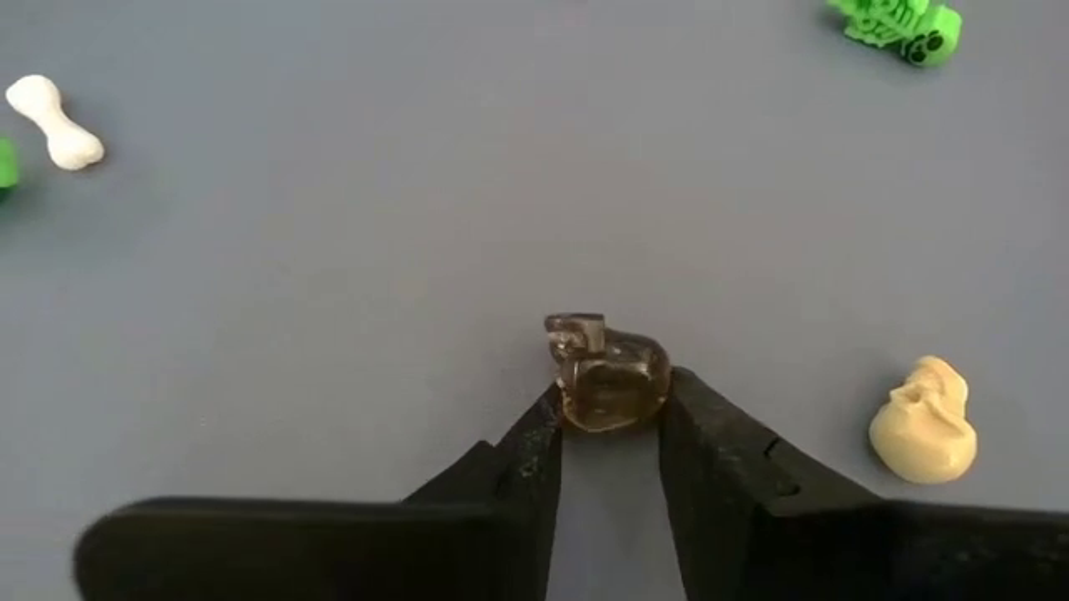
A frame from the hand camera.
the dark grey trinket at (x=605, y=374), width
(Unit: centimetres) Something like 2.1 cm.
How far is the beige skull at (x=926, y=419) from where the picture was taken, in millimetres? Approximately 101 mm.
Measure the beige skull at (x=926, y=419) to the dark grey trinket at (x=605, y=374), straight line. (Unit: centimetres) Somewhere around 6.2 cm.
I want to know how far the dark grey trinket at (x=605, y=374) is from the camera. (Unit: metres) Close to 0.097 m.
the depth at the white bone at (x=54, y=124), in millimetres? It's roughly 116 mm from the lens.
